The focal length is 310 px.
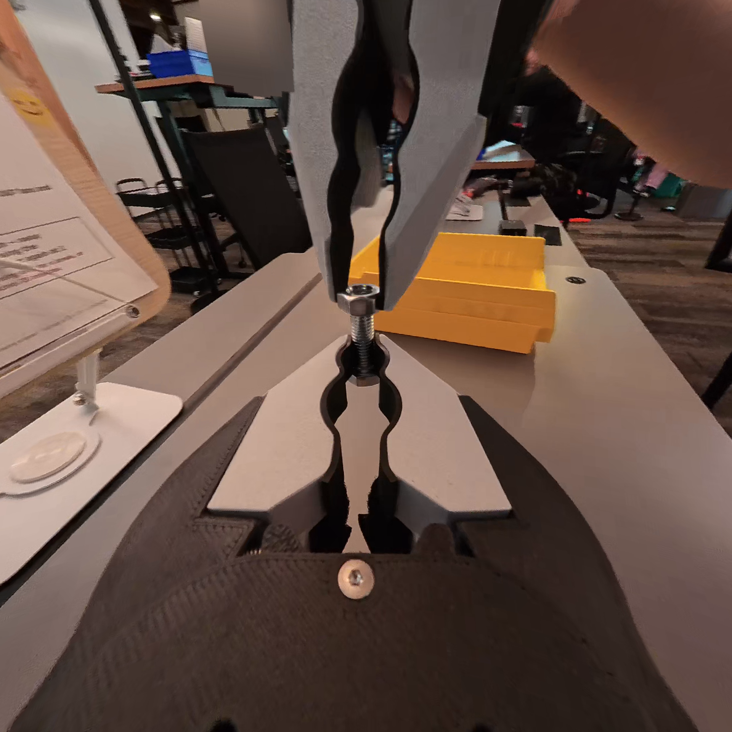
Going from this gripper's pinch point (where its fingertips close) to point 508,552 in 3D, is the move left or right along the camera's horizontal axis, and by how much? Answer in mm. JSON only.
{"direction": "right", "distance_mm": 27}

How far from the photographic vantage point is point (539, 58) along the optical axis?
7.57 inches

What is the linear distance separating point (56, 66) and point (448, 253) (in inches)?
213.88

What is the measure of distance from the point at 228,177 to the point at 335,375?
3.276ft

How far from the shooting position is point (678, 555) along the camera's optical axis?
0.233 m

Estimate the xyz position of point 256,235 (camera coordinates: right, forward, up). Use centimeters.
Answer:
(-33.1, 92.7, 39.5)

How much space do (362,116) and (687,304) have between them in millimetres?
2587

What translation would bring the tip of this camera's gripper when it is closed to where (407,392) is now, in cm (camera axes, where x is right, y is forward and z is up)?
(1.4, -5.6, -2.3)

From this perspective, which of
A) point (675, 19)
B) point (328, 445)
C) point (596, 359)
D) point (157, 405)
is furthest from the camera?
point (596, 359)

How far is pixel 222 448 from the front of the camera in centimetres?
7.9

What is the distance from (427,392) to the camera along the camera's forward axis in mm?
97

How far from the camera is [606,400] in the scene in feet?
1.178

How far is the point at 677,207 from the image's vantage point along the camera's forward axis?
317.1cm

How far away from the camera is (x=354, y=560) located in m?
0.053

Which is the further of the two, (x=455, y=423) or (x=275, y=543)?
(x=455, y=423)

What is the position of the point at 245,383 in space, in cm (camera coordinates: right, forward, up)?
(-16.3, 41.6, -2.4)

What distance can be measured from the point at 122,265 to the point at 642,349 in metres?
0.643

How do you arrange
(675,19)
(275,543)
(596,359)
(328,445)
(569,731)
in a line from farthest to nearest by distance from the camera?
(596,359), (675,19), (328,445), (275,543), (569,731)

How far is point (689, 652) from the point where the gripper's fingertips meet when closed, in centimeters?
28.1

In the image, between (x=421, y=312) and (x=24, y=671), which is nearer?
(x=24, y=671)

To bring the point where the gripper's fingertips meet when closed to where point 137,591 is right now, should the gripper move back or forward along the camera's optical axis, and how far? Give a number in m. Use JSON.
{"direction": "back", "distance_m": 0.100}

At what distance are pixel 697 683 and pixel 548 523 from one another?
0.252 meters

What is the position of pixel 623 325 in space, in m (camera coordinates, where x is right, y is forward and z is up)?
(0.404, 0.481, 0.064)

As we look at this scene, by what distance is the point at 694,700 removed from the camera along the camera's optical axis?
0.176 meters

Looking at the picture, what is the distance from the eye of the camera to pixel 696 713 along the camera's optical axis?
0.564ft

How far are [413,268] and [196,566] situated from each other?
10.1cm

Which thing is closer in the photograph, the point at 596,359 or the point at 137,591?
the point at 137,591
